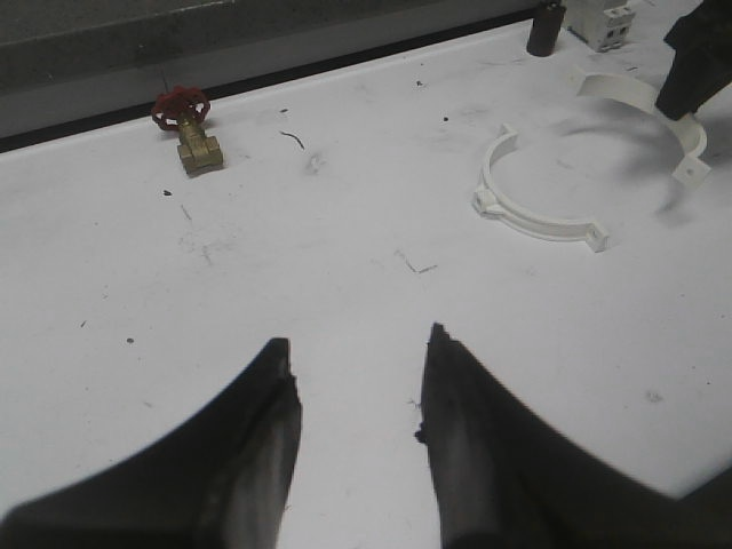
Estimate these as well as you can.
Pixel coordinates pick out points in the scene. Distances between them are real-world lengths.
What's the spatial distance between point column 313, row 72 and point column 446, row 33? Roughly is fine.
about 168 mm
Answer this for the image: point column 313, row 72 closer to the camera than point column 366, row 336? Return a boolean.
false
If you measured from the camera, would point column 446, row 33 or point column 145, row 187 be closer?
point column 145, row 187
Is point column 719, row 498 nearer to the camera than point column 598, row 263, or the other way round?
point column 719, row 498
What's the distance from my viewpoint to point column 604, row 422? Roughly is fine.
about 353 mm
